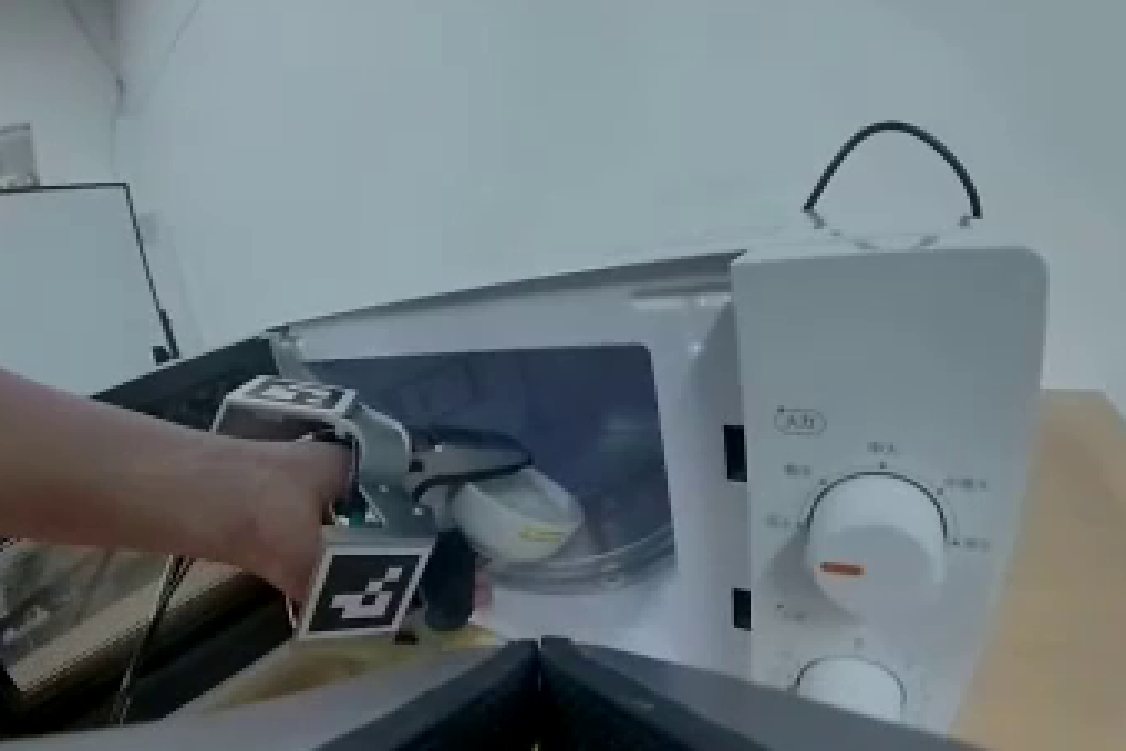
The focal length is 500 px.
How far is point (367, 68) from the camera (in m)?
0.891
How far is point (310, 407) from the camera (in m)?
0.254
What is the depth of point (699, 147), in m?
0.625
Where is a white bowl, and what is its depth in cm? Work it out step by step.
Location: (523, 520)
Opposite edges: (509, 477), (530, 560)
Apparent size = √((530 - 509)² + (560 - 477)²) = 86 px
Real size ≈ 5.4 cm
Depth = focal length × real size / apparent size = 500 × 5.4 / 86 = 31.4 cm
